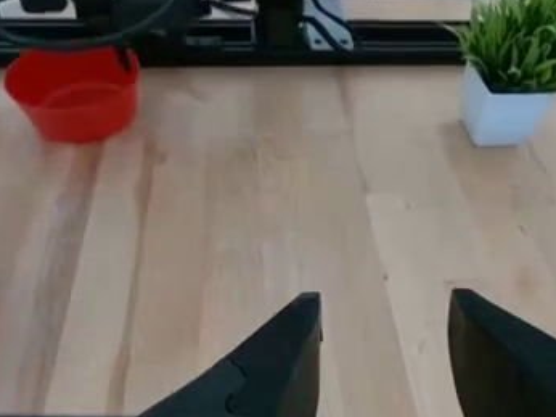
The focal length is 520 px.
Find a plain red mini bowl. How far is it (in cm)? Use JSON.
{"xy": [73, 89], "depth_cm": 52.2}
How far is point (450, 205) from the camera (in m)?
0.47
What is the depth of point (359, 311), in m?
0.39
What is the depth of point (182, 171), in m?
0.47
